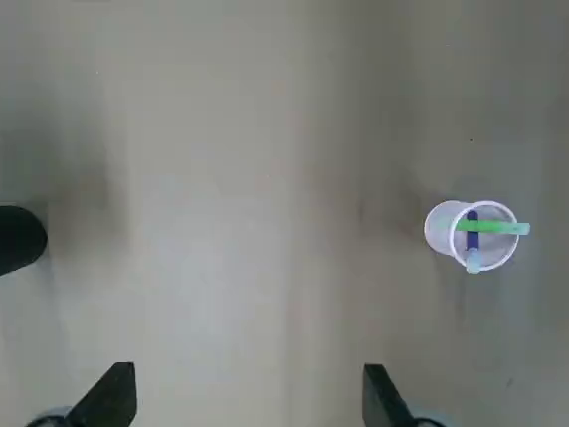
Relative to the end effector, the blue pen at <473, 256> falls on the right.
The camera depth at the blue pen at <473, 256> is 19.9 inches.
